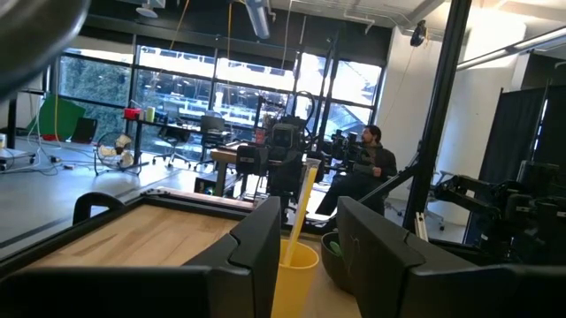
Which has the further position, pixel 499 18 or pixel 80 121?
pixel 80 121

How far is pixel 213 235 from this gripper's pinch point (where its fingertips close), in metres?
0.597

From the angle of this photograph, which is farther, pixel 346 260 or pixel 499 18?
pixel 499 18

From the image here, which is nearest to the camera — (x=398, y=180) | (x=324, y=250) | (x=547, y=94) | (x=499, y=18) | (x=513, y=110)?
(x=324, y=250)

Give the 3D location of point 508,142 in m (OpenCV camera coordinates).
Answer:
(1.913, -0.164, 2.427)

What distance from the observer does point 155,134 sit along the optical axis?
176.78 inches

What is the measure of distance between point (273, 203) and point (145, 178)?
14.043ft

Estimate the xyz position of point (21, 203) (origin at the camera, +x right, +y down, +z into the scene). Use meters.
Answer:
(-2.395, 0.381, 2.580)

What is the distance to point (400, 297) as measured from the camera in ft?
0.201

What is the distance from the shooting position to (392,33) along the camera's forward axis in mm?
4401

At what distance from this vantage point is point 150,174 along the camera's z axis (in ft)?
13.686

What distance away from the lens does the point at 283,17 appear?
455.2cm

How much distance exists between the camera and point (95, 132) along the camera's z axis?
4.612m

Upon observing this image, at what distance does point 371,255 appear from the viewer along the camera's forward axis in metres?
0.075

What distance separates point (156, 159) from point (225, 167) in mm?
2902

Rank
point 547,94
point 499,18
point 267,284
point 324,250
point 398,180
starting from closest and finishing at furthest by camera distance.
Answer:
1. point 267,284
2. point 324,250
3. point 398,180
4. point 547,94
5. point 499,18

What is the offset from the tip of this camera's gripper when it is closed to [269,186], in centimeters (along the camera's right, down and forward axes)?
(-5.1, 4.6, 63.9)

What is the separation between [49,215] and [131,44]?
3280 mm

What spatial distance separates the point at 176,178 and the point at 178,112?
1.256 m

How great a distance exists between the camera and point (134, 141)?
4367 millimetres

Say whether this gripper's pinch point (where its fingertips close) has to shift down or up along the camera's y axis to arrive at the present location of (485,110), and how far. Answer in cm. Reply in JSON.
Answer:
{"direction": "up", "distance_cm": 65.3}

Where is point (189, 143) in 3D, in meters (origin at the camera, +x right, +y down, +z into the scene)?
(-1.473, -0.284, 4.435)

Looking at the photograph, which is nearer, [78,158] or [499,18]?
[499,18]

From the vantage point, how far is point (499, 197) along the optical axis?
0.753m

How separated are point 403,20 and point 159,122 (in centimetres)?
393.4

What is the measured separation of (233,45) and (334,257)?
15.524 ft

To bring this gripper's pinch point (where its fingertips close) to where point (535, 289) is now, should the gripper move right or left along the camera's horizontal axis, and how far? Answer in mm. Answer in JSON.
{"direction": "right", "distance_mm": 21}
